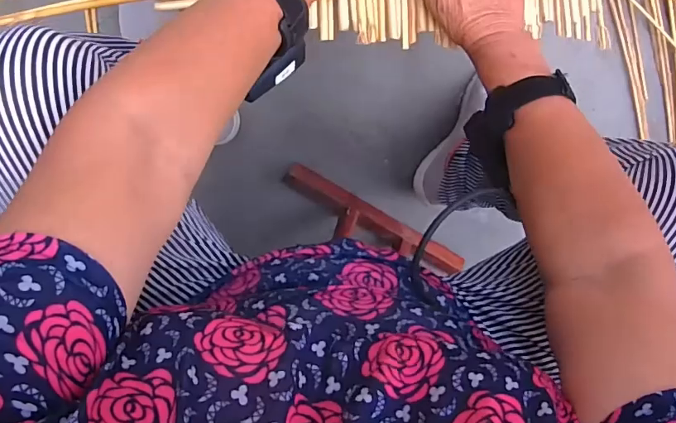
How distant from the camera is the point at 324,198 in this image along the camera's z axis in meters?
0.742

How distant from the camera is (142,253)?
246 mm

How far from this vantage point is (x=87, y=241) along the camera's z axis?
200mm

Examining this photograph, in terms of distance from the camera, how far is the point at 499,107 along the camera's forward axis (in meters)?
0.368

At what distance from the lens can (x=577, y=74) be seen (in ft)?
2.434

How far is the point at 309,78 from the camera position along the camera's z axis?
2.330ft

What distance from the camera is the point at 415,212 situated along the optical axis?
0.778 m

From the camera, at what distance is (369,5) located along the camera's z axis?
43.2 cm

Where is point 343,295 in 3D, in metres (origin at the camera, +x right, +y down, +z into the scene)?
(0.004, 0.052, 0.313)

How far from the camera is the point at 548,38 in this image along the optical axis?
732 millimetres

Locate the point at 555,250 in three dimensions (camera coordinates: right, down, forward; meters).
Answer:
(0.139, 0.029, 0.308)

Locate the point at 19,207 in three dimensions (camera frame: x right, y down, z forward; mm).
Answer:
(-147, 3, 204)
